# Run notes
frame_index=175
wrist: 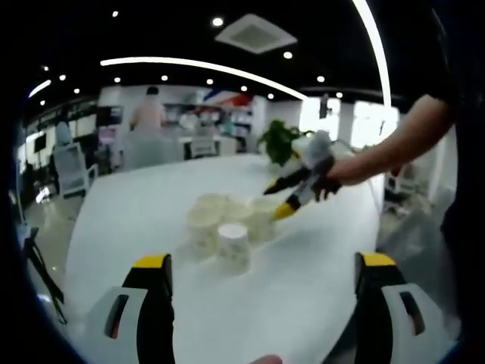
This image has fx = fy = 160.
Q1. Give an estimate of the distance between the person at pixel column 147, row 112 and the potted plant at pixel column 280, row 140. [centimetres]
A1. around 211.3 cm

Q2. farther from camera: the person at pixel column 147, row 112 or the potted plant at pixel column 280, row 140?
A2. the person

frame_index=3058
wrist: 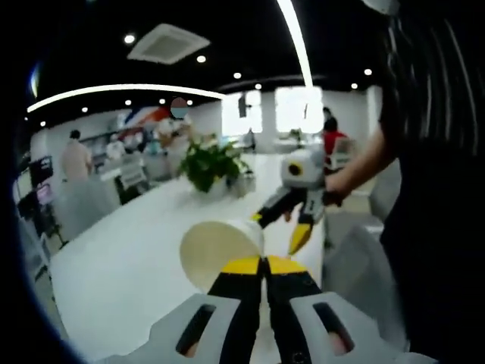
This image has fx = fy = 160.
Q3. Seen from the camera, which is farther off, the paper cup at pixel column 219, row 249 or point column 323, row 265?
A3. point column 323, row 265

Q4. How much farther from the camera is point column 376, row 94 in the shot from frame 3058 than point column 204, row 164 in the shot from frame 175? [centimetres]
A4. 211.5 cm

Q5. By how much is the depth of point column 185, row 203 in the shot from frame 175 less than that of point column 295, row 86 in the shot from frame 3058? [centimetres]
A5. 418.0 cm

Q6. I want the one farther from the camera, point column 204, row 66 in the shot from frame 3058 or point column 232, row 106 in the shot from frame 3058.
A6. point column 232, row 106 in the shot from frame 3058

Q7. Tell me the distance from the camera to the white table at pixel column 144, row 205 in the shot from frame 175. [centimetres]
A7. around 45.3 cm

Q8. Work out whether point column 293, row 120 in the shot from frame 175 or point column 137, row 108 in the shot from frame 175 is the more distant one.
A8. point column 293, row 120 in the shot from frame 175

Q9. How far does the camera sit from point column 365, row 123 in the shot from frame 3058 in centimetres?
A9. around 417.4 cm

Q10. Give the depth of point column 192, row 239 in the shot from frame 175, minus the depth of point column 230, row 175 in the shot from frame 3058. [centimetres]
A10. -58.6 cm

